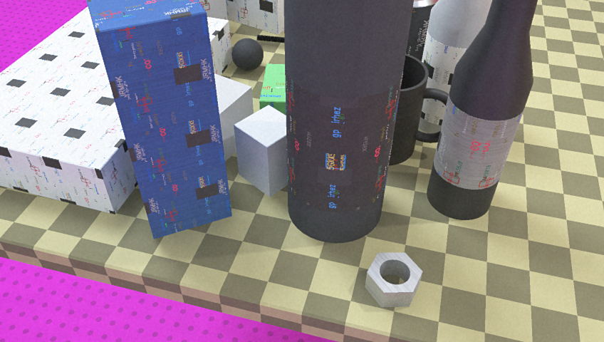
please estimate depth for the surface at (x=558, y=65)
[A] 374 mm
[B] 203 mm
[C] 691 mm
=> [C]
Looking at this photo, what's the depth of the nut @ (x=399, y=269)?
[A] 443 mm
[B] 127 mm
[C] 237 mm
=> [A]
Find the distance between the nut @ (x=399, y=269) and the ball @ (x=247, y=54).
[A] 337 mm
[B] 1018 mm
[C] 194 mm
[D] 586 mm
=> [A]
